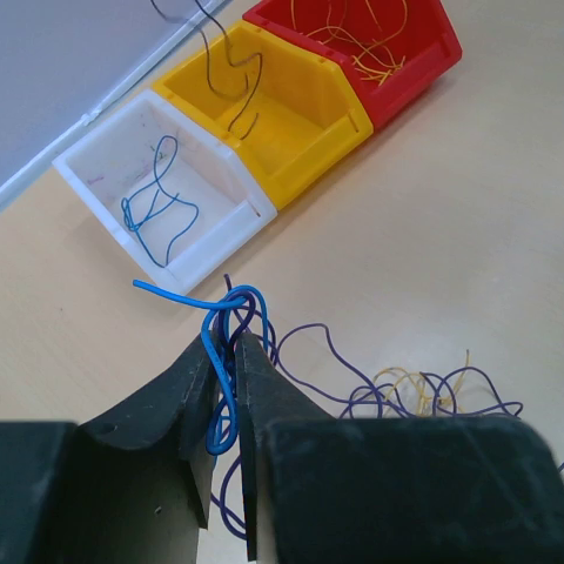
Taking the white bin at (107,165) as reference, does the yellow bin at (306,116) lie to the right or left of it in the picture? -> Right.
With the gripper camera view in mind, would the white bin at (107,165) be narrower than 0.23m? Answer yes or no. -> Yes.
